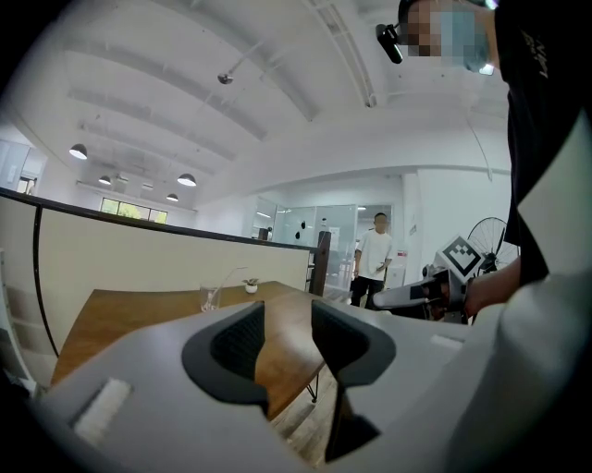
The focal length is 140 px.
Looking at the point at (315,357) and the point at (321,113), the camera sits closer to the point at (315,357).
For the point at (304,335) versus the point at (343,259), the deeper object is the point at (343,259).
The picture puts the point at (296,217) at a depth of 16.1 ft.
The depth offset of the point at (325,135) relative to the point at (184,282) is 5.6 ft.
